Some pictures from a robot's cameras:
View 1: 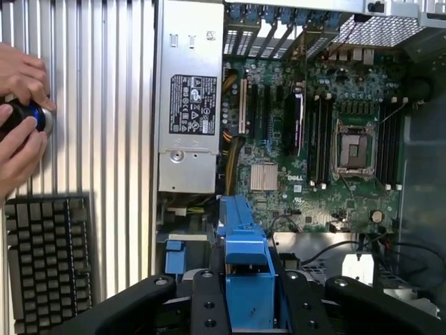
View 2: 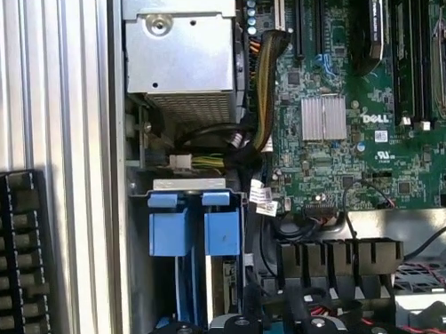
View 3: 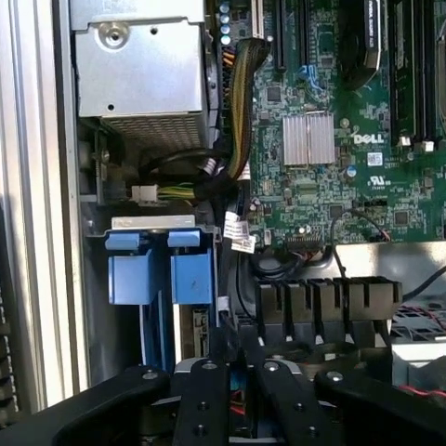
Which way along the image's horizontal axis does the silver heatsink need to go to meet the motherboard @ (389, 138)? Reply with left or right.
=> right
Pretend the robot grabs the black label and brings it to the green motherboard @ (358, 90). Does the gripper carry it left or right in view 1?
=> right
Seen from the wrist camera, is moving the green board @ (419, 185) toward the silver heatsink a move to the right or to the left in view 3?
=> left
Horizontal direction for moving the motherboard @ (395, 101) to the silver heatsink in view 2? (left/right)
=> left
